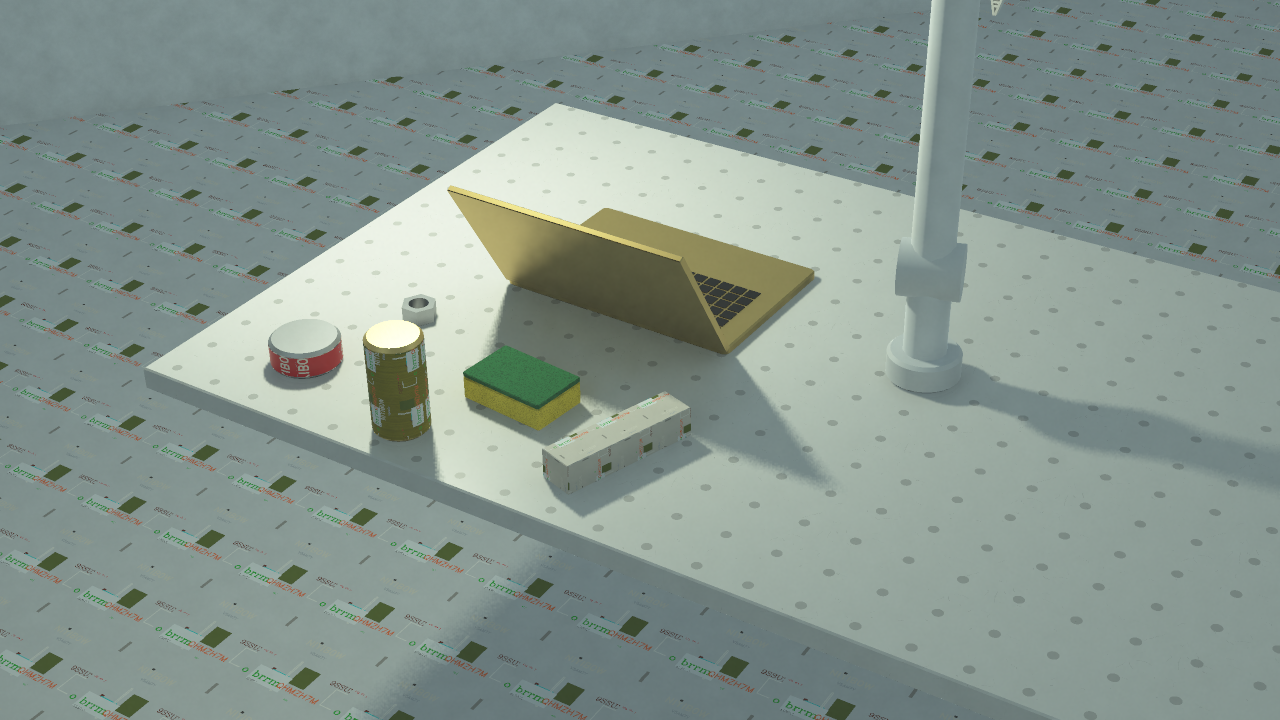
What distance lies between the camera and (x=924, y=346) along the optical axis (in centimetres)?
213.8

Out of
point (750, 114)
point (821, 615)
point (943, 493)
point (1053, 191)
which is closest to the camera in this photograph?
point (821, 615)

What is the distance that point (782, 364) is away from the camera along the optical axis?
221.0cm

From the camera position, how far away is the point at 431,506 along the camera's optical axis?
134.72 inches

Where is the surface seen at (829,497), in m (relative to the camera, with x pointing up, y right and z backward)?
(-0.145, 0.200, -1.990)

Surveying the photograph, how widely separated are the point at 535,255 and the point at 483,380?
7.91 inches

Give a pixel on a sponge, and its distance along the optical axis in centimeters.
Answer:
[522,387], 211.2 centimeters

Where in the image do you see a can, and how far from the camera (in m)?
[305, 348], 2.187 m

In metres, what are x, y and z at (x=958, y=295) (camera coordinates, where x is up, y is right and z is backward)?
(0.071, 0.352, -2.086)

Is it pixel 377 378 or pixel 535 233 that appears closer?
pixel 377 378

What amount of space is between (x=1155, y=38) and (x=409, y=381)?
144.03 inches

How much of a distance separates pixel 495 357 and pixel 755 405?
0.302m

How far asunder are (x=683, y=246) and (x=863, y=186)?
31.1cm

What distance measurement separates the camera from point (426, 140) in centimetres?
469.6

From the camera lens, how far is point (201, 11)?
4788 millimetres

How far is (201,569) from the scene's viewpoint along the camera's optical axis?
3.277 m

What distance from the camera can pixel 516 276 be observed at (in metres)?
2.345

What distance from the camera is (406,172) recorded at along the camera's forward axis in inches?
179.11

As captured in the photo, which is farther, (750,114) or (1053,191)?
(750,114)
